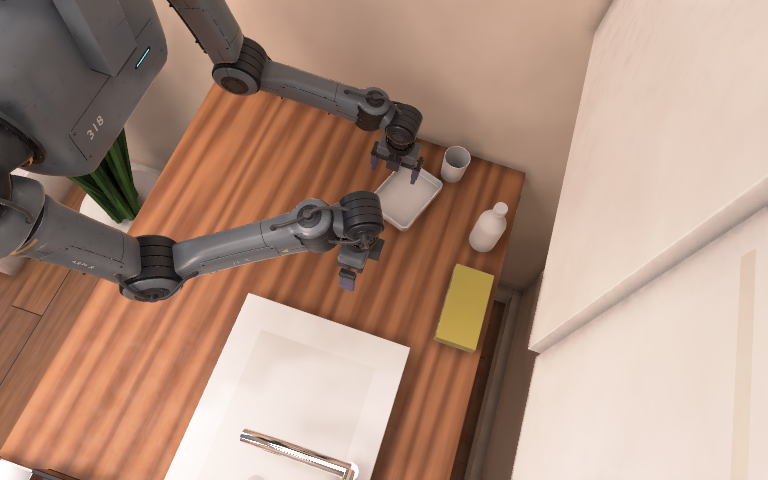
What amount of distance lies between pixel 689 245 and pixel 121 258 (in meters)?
0.74

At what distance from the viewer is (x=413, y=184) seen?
1421 millimetres

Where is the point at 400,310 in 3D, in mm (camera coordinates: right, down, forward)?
(41, 174, 1388)

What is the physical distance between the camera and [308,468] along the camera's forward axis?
1173mm

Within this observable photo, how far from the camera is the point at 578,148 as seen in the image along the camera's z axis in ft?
3.06

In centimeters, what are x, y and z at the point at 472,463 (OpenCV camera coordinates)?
(31.7, 80.0, 201.0)

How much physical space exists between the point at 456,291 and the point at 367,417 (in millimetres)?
373

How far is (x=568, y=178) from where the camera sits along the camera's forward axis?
3.058 feet

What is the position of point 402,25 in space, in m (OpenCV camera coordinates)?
(0.041, -0.479, 1.254)

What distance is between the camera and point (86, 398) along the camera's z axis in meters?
1.24

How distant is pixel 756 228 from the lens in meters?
0.41

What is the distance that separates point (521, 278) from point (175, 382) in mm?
1376

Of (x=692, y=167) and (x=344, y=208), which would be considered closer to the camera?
(x=692, y=167)

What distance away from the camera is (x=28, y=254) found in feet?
2.36

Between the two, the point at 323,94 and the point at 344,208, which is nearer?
the point at 344,208

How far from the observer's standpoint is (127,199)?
75.82 inches

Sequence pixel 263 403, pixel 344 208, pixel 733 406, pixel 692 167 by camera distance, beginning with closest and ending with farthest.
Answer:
pixel 733 406, pixel 692 167, pixel 344 208, pixel 263 403

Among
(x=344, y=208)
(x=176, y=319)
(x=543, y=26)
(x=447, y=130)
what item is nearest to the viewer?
(x=344, y=208)

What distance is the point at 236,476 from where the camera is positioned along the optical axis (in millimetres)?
1154

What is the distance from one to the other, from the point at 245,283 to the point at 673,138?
1.06 meters

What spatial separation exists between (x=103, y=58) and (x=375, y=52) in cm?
76.6

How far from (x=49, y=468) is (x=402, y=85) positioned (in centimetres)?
117.7

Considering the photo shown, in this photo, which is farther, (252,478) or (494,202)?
(494,202)
